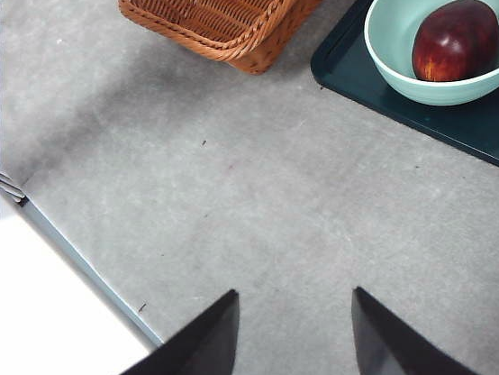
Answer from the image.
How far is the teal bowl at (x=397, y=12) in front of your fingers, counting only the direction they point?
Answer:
The teal bowl at (x=397, y=12) is 0.262 metres ahead.
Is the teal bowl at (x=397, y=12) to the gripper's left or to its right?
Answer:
Easy: right.
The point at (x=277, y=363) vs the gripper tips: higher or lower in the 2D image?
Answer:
The point at (x=277, y=363) is lower in the 2D image.
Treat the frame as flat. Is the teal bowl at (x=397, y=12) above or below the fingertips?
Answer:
In the frame, the teal bowl at (x=397, y=12) is above the fingertips.
